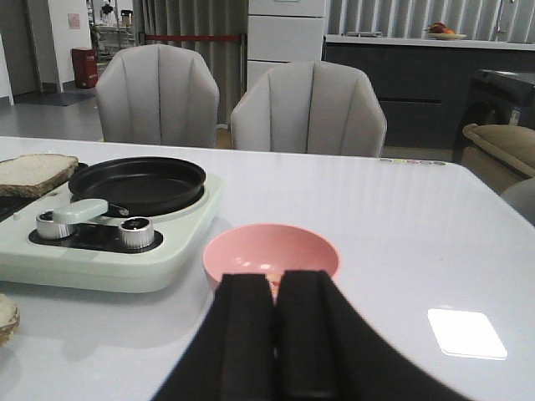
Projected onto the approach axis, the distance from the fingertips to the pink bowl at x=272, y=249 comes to 12 in.
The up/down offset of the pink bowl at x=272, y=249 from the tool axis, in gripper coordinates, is 6 in down.
